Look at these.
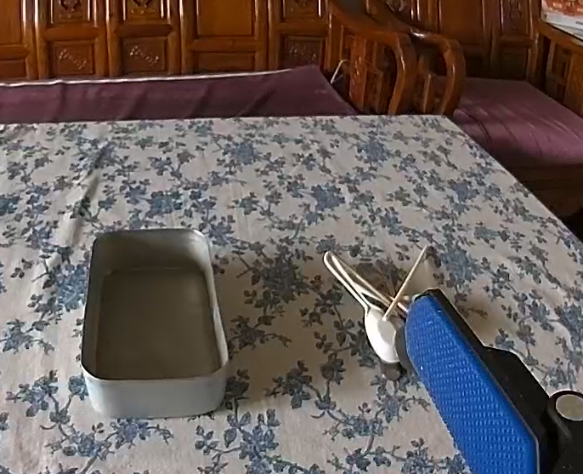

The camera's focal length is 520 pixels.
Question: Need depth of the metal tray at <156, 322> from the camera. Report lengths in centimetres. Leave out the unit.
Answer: 51.2

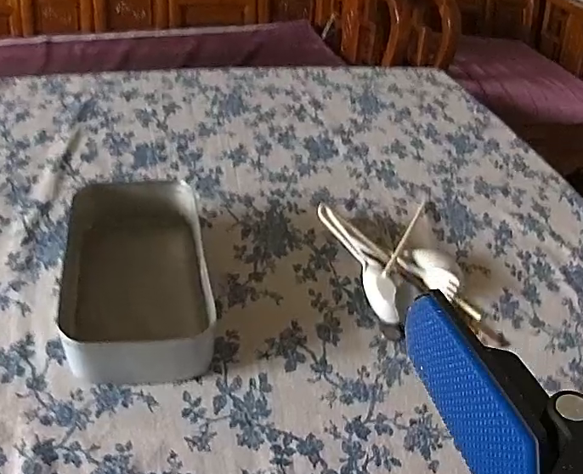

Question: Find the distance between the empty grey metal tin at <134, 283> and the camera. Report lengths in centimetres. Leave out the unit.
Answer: 47.3

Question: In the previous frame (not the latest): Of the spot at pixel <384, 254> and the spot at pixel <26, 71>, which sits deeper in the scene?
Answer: spot at pixel <26, 71>

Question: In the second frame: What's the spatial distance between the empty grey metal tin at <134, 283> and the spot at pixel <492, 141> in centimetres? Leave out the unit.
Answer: 58.6

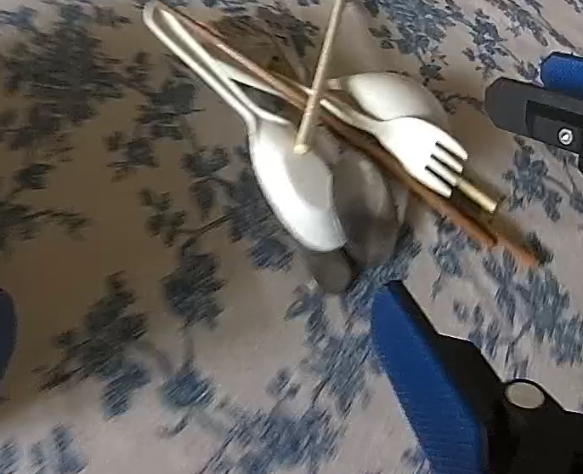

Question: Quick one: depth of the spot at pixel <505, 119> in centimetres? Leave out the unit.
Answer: 17.4

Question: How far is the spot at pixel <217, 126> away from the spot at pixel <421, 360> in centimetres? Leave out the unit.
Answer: 17.9

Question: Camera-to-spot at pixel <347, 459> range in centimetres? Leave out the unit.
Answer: 18.3

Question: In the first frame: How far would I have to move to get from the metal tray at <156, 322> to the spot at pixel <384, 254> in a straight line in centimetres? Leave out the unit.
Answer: 29.3

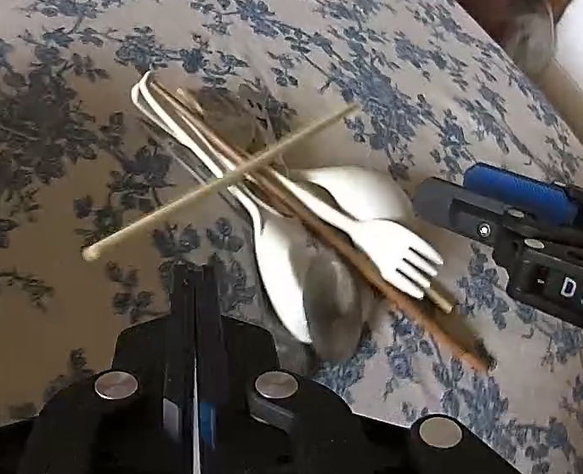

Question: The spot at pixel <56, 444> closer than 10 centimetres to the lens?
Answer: yes

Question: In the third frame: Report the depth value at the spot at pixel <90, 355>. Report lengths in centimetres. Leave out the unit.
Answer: 18.4

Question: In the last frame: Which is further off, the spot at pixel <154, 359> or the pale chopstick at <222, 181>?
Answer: pale chopstick at <222, 181>

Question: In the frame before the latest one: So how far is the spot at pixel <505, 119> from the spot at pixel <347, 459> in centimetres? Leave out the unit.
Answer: 13.4

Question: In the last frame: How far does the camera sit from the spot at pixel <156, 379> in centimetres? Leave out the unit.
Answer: 8.5

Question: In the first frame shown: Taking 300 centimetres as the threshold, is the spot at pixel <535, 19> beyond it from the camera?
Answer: no

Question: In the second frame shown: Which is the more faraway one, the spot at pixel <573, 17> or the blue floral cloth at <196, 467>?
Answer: spot at pixel <573, 17>

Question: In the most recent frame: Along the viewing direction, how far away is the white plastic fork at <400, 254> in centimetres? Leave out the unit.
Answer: 24.2

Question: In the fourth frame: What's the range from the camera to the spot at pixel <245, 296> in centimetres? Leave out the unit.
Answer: 23.1

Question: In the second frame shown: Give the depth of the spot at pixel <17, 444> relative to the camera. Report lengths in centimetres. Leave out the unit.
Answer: 32.6

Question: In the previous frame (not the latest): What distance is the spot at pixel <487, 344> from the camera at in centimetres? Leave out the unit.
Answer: 21.6

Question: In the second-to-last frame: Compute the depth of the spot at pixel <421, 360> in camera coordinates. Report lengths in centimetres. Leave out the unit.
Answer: 10.0

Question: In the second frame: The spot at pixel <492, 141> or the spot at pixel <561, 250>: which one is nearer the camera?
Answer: spot at pixel <561, 250>

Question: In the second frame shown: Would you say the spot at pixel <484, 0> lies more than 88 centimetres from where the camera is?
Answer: yes

